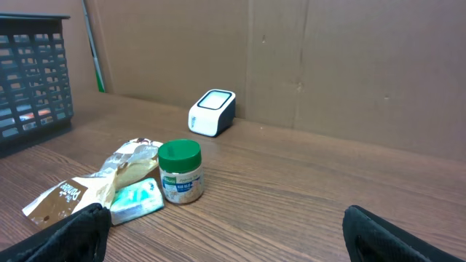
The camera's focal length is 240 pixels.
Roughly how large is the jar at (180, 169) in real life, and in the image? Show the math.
Actual size ~ 10.1 cm
Edge pixels: (177, 139), (185, 203)
Size in pixels = sqrt((185 - 177)**2 + (203 - 139)**2) = 64 px
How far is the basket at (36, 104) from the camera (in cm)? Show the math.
Actual size ~ 26.3 cm
Edge pixels: (36, 14), (36, 133)
Size in pixels = 133 - 14 = 119 px
Distance from the camera = focal length * actual size / size in pixels = 240 * 26.3 / 119 = 53.0 cm
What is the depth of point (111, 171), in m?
0.36
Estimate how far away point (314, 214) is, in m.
0.35
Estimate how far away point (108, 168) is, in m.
0.37
